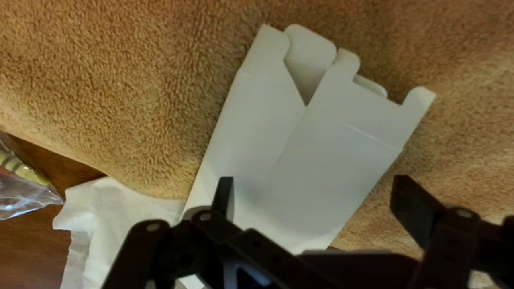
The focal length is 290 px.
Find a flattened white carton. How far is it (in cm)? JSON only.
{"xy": [301, 160], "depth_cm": 14.8}
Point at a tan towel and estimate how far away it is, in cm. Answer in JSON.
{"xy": [140, 100], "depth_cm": 16.7}
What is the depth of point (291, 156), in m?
0.15
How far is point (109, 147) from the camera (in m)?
0.18
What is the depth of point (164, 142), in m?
0.18
